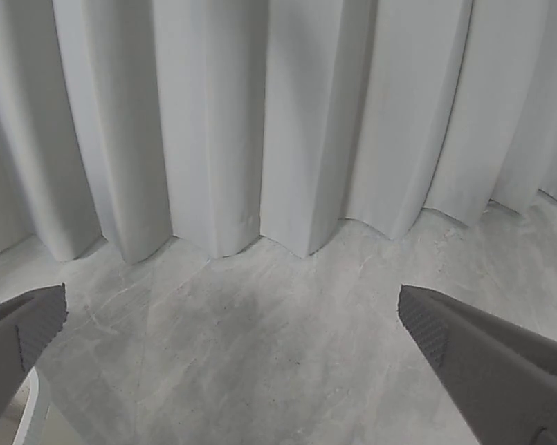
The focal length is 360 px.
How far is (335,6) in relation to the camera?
1.649ft

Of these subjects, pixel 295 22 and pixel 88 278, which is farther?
pixel 88 278

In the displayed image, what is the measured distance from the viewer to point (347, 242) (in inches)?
36.98

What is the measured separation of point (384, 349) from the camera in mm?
723

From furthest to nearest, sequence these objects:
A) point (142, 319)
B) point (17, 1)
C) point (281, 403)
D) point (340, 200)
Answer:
point (340, 200) > point (142, 319) > point (281, 403) > point (17, 1)

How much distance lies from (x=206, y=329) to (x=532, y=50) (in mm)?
881

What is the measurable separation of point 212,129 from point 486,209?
0.86 metres

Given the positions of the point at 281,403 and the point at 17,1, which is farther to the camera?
the point at 281,403

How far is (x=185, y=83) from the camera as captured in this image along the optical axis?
0.59 metres

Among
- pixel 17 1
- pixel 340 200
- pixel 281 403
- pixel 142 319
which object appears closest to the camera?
pixel 17 1

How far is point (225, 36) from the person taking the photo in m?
0.52

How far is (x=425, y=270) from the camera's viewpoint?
0.88 m

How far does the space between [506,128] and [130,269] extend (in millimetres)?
925

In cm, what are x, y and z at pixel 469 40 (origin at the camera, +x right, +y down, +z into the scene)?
(42.8, -36.1, 67.3)

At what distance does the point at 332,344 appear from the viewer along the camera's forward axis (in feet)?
2.39

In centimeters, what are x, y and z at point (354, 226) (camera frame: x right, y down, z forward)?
(20.2, 1.4, 98.4)

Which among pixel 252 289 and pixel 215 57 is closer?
pixel 215 57

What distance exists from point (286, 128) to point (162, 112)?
0.25 meters

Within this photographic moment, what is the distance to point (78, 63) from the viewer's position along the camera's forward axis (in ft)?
1.67

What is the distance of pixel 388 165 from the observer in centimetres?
80.8

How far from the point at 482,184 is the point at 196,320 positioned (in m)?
0.74

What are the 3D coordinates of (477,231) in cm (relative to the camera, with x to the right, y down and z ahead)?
(54.7, 4.7, 97.5)

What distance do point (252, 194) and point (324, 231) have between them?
0.648 ft
